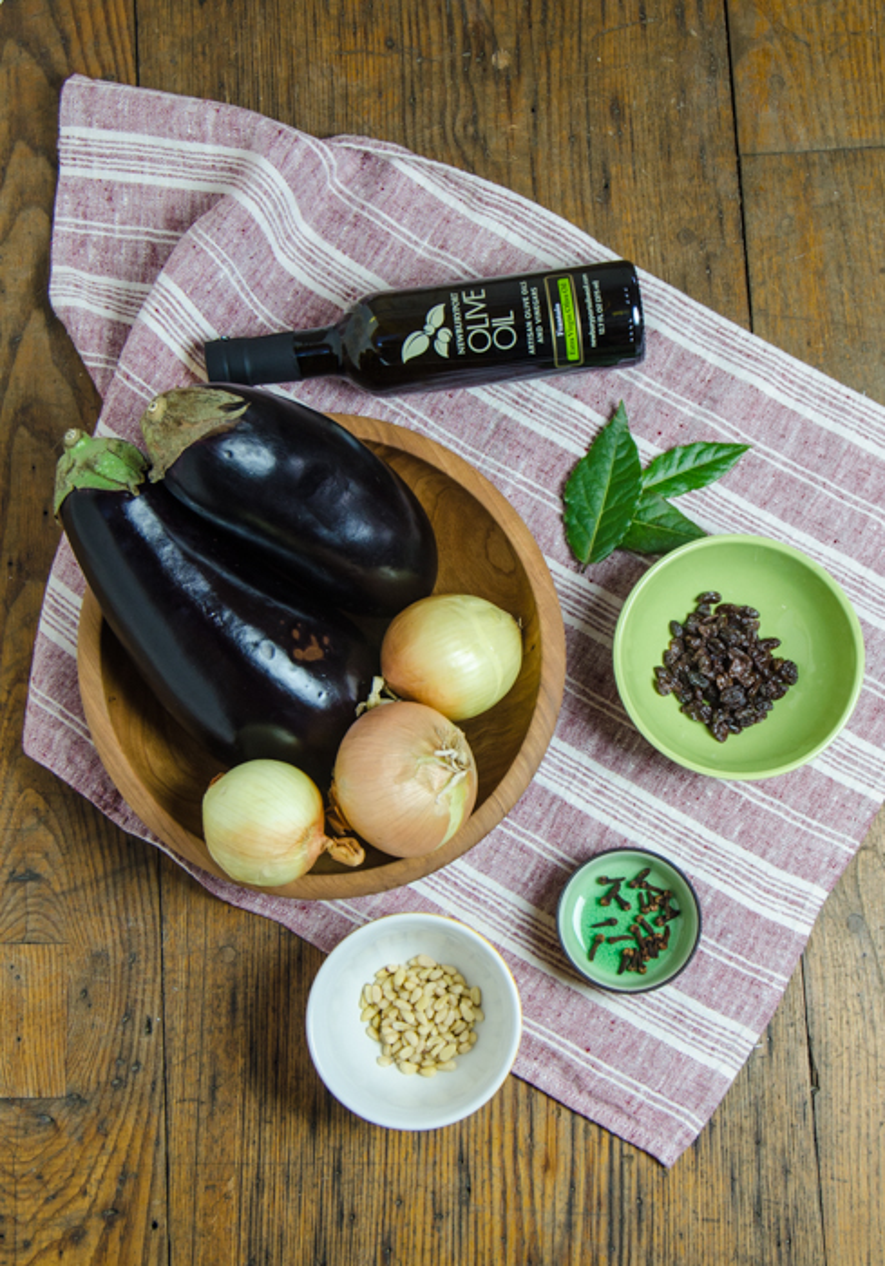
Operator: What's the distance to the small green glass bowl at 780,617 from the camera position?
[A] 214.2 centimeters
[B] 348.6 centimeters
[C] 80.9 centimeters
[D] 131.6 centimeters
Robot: C
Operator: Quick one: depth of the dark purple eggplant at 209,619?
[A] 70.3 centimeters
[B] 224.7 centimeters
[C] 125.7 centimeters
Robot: A
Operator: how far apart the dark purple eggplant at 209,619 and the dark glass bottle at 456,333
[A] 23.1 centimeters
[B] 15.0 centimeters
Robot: A
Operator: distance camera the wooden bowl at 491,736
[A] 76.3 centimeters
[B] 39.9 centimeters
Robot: A
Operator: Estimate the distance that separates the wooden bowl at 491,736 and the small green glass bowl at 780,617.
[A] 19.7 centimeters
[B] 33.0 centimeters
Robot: A
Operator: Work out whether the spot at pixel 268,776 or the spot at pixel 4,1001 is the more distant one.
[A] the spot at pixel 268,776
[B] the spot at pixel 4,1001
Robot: B
